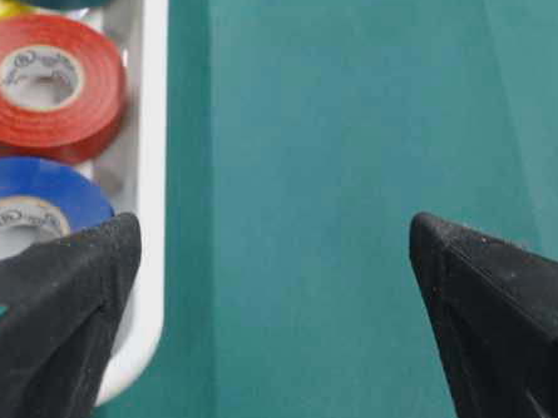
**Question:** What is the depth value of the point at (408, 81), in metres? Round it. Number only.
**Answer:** 0.36

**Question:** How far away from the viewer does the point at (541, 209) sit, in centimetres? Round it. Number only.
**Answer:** 33

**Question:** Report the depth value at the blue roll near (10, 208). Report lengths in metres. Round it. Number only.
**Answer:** 0.31

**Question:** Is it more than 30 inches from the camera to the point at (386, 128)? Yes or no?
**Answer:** No

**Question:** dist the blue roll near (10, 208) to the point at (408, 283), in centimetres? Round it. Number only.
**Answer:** 16

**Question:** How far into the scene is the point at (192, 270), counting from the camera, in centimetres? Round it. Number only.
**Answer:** 33

